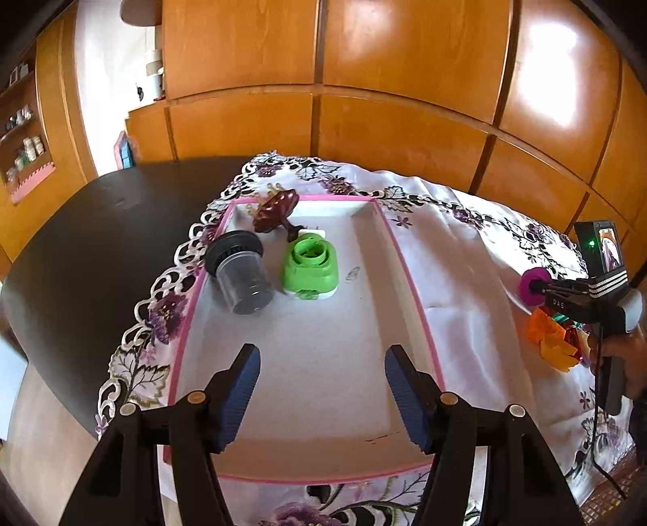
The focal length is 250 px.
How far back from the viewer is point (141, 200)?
0.38m

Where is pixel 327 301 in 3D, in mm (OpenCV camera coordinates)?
(6, 17, 232)

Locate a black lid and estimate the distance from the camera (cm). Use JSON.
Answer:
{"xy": [232, 247], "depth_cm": 20.4}

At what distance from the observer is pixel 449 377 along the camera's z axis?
185mm

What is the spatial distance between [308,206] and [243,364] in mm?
255

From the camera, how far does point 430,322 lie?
0.729 feet

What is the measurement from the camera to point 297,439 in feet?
0.49

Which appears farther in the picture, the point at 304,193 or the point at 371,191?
the point at 371,191

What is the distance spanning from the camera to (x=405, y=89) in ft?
1.17

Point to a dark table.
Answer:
(81, 259)

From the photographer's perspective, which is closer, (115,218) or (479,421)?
(479,421)

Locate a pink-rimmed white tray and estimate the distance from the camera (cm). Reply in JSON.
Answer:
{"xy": [409, 279], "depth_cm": 21.9}

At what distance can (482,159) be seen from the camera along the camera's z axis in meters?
0.42

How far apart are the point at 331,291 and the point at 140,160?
2.612 feet

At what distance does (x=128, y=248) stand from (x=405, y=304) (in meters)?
0.37

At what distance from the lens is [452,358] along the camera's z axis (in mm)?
197

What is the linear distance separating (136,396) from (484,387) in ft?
1.02

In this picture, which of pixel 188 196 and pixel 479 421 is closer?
pixel 479 421

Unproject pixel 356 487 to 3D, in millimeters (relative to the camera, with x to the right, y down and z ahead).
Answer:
(25, 145, 131)

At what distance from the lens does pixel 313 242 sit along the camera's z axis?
226 millimetres
